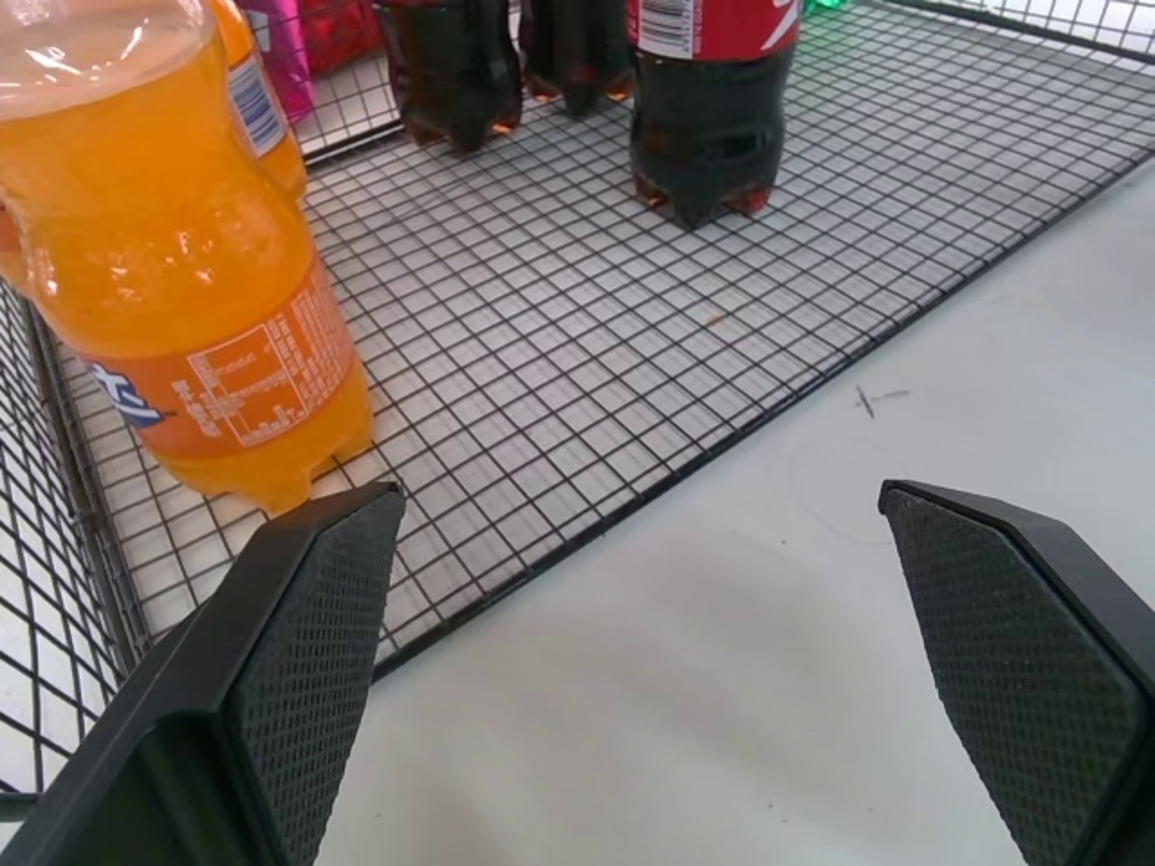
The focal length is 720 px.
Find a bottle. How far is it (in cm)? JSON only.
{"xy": [177, 271], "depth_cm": 15.7}
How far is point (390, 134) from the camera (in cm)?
36.1
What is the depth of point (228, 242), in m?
0.16
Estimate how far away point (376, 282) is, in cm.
28.1
